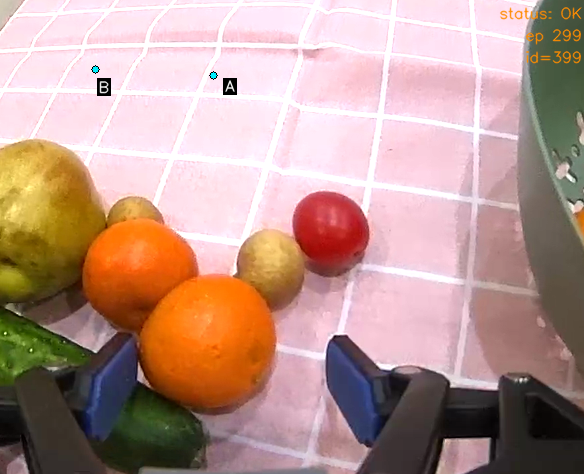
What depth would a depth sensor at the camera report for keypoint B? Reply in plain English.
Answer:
About 27.3 cm from the camera.
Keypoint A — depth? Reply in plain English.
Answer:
Roughly 25.6 cm from the viewpoint.
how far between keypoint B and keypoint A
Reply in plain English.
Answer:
Around 7.8 cm, point to point.
